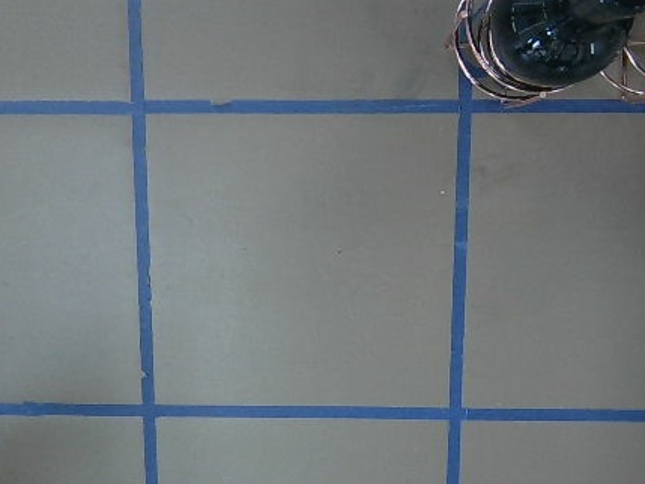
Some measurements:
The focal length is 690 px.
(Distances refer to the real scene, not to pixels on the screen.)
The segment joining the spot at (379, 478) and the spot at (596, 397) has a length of 0.184 m.
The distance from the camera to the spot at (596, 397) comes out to 0.534 m.
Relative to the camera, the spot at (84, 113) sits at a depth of 0.536 m.
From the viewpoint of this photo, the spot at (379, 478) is 0.558 m away.
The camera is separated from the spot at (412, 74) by 0.512 m.
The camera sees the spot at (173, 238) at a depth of 0.544 m.
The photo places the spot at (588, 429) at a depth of 0.538 m.
